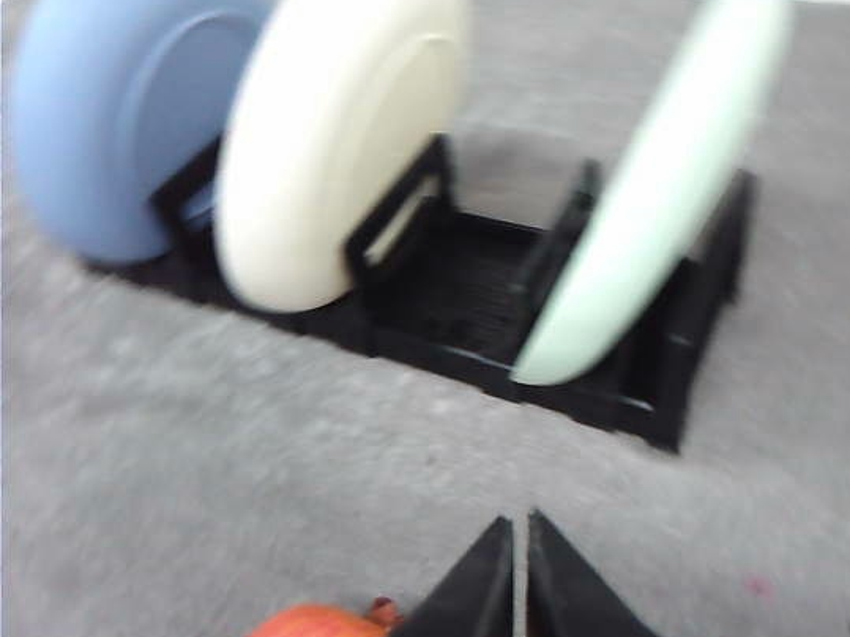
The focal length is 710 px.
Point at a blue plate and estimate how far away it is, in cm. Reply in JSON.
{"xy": [128, 78], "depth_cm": 33.2}
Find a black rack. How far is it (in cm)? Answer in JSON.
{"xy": [450, 306], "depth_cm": 40.8}
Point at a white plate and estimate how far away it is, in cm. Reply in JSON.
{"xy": [352, 82], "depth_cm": 28.7}
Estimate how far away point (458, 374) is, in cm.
37.4
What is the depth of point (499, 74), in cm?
58.2
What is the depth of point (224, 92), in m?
0.400
